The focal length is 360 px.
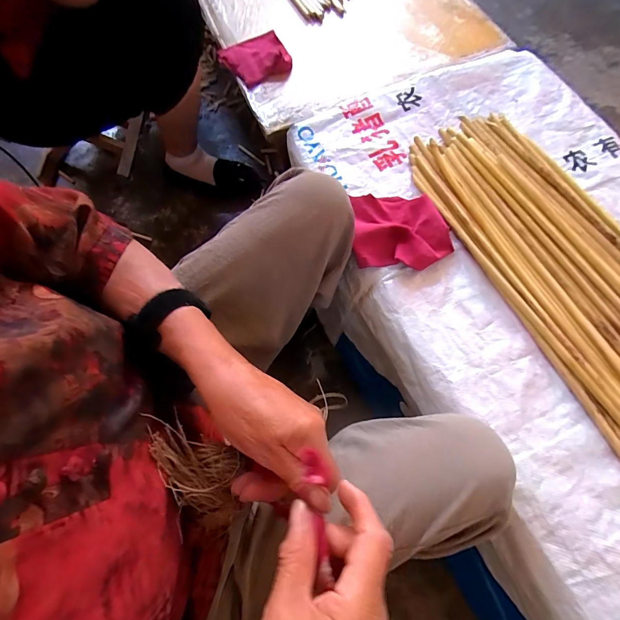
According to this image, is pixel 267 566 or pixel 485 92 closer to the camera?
pixel 267 566

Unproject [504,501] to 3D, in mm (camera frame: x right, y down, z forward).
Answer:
(169, 167, 310)

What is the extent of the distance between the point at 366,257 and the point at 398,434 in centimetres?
22.9

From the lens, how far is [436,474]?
0.303 m

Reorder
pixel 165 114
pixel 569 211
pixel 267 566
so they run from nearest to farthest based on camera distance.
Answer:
pixel 267 566, pixel 569 211, pixel 165 114

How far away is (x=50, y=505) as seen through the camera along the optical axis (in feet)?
0.597

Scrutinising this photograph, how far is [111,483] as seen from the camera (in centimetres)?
21.6

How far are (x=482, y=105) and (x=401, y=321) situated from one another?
0.403m

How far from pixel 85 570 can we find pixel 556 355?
0.482 m

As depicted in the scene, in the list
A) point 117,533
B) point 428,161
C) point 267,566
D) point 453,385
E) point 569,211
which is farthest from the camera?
point 428,161

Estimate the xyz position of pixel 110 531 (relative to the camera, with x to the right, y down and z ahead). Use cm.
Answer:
(-11.2, 12.4, 20.0)

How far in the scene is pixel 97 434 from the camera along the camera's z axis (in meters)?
0.221

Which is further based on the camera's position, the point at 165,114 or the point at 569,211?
the point at 165,114

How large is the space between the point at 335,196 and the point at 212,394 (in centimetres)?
27.3

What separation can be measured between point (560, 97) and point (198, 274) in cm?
62.3

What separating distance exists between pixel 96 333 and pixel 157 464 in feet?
0.330

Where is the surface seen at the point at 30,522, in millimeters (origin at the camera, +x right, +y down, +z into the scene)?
(-134, 102, 171)

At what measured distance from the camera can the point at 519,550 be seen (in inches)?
14.83

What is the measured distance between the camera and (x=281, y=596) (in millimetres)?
187

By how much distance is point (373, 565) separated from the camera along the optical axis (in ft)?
0.619

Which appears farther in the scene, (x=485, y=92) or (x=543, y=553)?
(x=485, y=92)

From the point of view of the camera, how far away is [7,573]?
0.506 feet

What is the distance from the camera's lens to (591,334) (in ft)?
1.402
